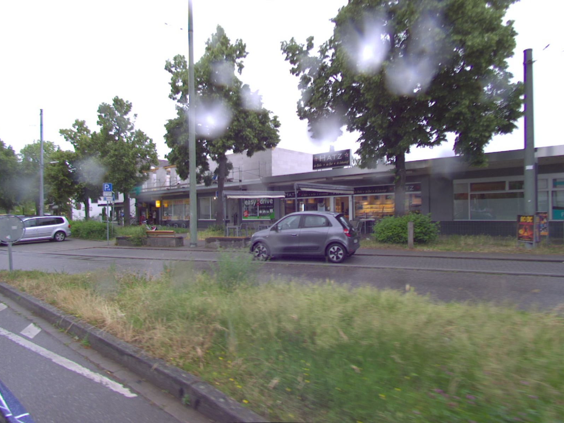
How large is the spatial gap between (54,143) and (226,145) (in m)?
41.4

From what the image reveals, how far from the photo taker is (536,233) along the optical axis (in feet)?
38.2

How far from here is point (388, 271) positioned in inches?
360

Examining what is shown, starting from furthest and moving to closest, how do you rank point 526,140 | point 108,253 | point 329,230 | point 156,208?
point 156,208, point 108,253, point 526,140, point 329,230

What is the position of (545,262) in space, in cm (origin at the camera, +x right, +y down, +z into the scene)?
(695, 132, 949)

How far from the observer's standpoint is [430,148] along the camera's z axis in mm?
15149

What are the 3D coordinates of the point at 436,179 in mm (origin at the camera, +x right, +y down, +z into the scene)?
(8368, -1691, 19300)

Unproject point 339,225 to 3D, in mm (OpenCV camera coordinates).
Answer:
(1700, 396, 10475)

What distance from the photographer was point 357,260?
434 inches

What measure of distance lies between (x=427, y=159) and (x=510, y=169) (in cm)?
373

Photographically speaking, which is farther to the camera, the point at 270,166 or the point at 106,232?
the point at 270,166

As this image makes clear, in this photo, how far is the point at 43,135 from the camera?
31157 millimetres

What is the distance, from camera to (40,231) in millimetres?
21292

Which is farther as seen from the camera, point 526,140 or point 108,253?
point 108,253

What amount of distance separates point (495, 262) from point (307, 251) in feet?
16.7

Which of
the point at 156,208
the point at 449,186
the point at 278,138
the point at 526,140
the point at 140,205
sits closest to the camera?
the point at 526,140

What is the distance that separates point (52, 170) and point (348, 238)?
3362 centimetres

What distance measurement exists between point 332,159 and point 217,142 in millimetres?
7352

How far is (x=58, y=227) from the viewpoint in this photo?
72.5ft

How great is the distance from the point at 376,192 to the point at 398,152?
7660mm

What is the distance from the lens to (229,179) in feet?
97.5

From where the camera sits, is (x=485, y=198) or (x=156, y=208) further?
(x=156, y=208)

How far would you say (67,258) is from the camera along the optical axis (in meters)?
14.0
